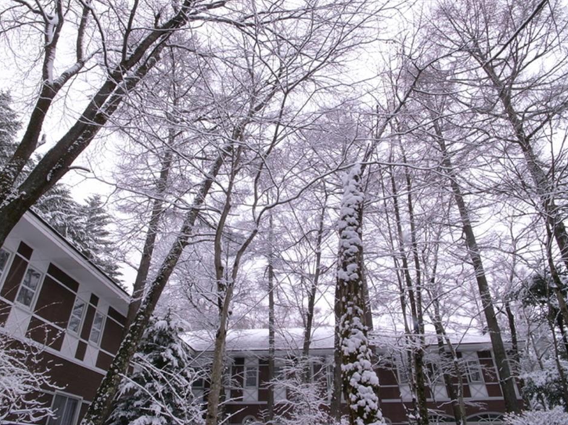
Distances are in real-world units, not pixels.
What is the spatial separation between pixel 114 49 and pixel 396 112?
467cm

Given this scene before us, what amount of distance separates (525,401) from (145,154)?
659 inches

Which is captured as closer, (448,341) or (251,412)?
(448,341)

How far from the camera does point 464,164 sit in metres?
4.99

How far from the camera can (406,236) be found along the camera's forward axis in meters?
10.6

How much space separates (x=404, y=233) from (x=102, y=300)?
38.8ft

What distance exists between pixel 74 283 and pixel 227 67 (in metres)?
11.1

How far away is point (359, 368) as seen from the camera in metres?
4.71

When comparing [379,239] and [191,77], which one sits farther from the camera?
[379,239]

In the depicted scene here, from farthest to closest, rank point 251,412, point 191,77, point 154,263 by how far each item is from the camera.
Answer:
1. point 251,412
2. point 154,263
3. point 191,77

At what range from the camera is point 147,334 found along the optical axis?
10.2m

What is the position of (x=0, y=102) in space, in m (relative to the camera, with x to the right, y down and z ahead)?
(-16.97, -6.60, 22.15)

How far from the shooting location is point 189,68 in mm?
5760

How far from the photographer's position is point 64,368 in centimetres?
1168

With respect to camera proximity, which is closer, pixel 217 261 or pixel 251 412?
pixel 217 261

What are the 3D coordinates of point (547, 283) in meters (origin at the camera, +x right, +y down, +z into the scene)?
(4.32, 1.17, 6.01)

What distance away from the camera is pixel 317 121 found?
17.2ft

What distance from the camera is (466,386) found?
19787 millimetres

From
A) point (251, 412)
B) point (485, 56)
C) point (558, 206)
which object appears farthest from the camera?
point (251, 412)

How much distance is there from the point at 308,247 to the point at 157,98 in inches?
298

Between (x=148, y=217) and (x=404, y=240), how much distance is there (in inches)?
278

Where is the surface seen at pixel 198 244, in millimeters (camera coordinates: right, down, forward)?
(-2602, 988, 11222)

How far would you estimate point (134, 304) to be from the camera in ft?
36.5
